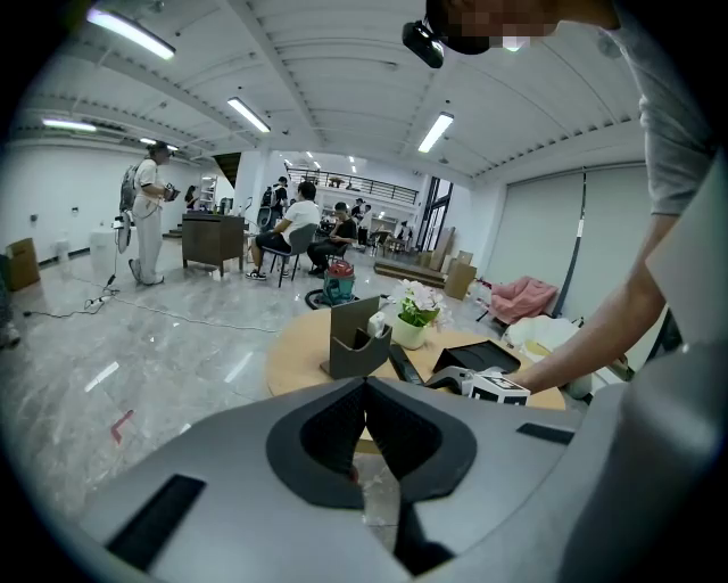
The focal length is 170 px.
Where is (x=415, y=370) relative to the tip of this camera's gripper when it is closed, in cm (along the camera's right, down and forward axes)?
(12.6, 14.0, 28.8)

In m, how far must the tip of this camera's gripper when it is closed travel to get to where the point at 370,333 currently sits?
0.266

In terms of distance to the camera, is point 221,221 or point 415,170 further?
point 415,170

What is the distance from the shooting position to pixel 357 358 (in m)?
0.326

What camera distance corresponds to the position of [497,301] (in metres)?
1.896

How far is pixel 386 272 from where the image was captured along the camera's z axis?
12.642ft

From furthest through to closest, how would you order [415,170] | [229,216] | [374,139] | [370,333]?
[415,170]
[374,139]
[229,216]
[370,333]

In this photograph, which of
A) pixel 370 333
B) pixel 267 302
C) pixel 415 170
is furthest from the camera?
pixel 415 170

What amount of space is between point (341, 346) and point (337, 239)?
239.9cm

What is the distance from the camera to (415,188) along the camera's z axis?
4.283 m

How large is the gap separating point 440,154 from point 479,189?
1.248 meters

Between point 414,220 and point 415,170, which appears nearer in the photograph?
point 415,170

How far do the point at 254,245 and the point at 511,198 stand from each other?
14.689 feet

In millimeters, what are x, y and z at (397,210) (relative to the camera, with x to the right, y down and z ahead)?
(1005, -2364, 4534)

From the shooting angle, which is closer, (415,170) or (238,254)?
(238,254)

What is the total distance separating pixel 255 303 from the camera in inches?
56.94

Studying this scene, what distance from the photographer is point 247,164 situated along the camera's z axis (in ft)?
11.234

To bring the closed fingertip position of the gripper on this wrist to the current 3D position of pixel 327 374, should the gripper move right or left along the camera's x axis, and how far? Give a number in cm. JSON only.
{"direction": "left", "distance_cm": 8.7}

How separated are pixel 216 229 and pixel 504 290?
150.00 inches

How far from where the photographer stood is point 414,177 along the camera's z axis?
4.155 meters

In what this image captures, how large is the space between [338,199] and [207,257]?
3.684 m

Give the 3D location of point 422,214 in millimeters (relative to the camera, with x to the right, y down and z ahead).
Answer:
(1739, -2269, 4538)

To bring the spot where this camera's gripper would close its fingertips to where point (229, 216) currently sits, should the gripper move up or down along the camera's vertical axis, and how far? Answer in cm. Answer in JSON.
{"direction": "up", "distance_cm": 99.6}

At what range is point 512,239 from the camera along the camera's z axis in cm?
249.1

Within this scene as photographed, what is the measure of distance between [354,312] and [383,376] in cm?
17.8

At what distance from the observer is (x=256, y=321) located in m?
1.210

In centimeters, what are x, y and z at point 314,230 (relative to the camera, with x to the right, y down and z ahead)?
(-56.6, -74.9, 193.9)
